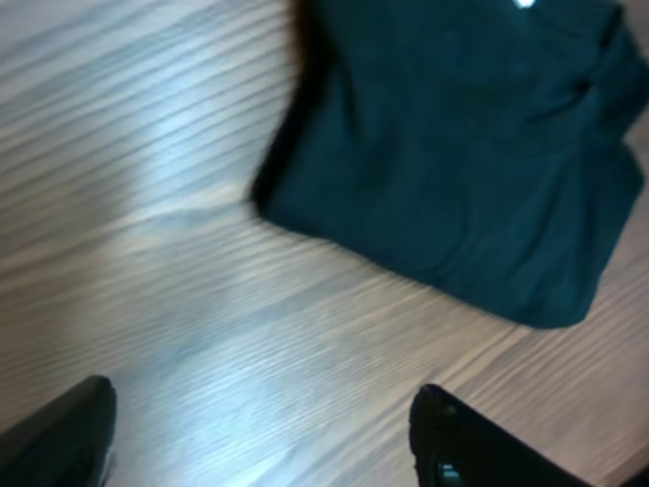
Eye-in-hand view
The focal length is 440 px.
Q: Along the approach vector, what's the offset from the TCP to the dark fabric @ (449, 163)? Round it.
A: approx. 19 centimeters
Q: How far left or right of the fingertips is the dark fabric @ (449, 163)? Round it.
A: right 11 centimeters
